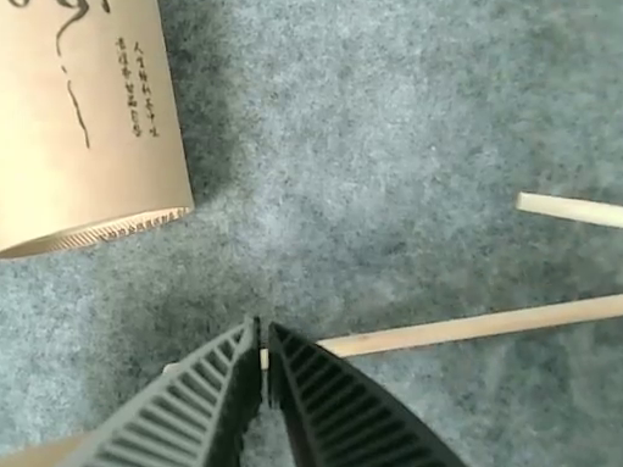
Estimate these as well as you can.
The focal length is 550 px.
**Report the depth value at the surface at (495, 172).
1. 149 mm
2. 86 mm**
1

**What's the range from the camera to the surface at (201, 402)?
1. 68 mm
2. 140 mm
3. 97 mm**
3

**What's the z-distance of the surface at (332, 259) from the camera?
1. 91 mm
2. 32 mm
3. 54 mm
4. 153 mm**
4

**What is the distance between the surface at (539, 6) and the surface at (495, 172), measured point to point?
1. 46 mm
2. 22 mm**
1

